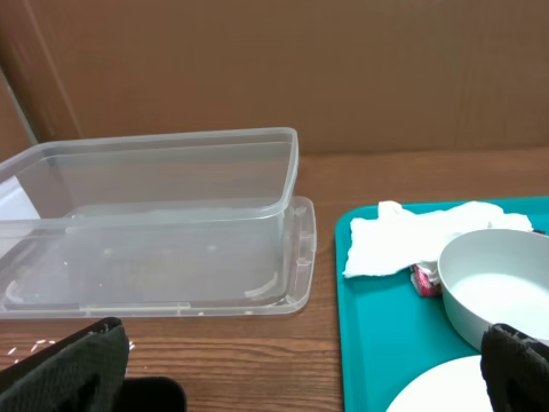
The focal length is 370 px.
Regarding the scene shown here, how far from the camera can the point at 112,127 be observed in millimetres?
671

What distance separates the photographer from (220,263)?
0.313 meters

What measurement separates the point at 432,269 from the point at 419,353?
78 mm

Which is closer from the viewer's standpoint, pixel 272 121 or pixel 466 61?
pixel 466 61

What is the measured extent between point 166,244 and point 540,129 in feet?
1.885

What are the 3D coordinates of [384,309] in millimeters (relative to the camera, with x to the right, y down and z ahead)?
(94, 88, 306)

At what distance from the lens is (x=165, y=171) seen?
18.20 inches

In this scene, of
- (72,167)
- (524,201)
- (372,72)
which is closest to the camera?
(524,201)

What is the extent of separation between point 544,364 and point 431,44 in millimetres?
536

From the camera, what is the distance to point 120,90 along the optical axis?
0.630 metres

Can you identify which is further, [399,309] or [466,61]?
[466,61]

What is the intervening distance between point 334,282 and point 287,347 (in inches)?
3.24

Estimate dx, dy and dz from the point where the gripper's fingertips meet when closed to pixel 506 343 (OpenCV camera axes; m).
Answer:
(0.046, -0.002, -0.014)

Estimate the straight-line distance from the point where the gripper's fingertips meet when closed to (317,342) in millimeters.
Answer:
212

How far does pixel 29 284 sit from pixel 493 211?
45.1cm

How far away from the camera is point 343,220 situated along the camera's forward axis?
0.409 meters

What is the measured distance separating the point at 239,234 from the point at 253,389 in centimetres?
11.3

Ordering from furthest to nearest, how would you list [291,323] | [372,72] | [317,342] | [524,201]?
[372,72] → [524,201] → [291,323] → [317,342]

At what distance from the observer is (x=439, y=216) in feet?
1.224

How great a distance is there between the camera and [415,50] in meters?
0.513

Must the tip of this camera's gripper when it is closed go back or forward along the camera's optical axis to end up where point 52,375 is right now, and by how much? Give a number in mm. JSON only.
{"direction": "back", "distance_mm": 23}

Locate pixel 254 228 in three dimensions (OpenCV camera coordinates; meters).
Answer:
(-0.014, 0.017, 0.286)

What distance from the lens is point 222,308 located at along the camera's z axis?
33.1 cm

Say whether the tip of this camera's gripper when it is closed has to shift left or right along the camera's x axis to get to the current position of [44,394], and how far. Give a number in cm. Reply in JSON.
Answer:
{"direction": "left", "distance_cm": 4.9}

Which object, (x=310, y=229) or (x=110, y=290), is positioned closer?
(x=110, y=290)

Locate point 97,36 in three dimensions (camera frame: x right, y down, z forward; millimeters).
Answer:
(-267, -259, 588)

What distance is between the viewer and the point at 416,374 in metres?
0.252
